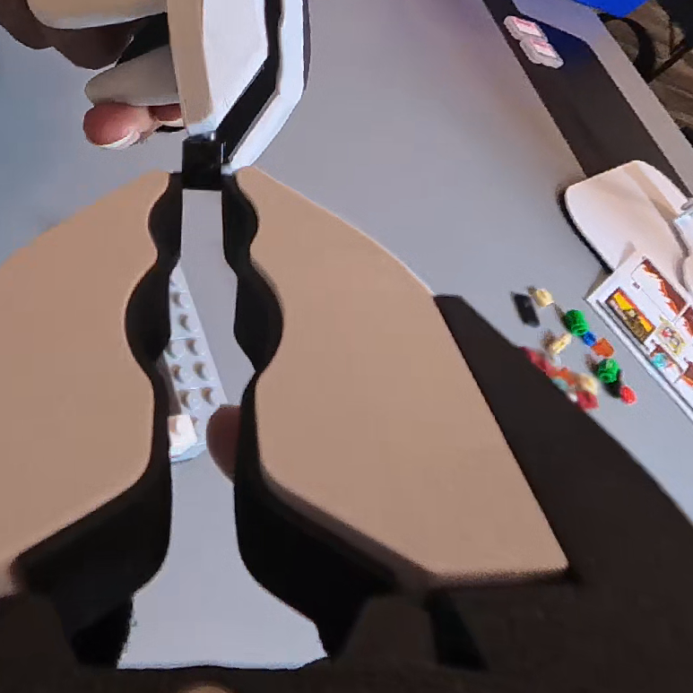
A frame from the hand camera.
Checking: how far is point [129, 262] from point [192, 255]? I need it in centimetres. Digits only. 15.9
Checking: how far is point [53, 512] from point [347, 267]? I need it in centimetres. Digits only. 5.2
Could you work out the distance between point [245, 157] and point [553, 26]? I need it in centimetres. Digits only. 56.8
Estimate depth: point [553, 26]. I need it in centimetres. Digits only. 62.3
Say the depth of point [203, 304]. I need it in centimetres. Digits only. 24.5
